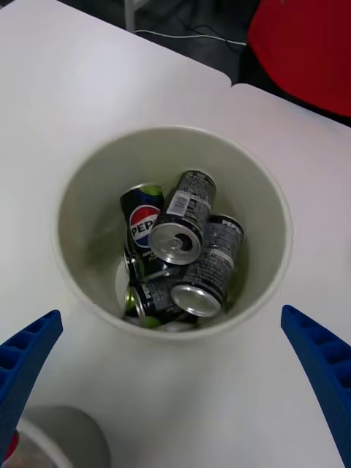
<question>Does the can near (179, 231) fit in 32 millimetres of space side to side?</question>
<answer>No.</answer>
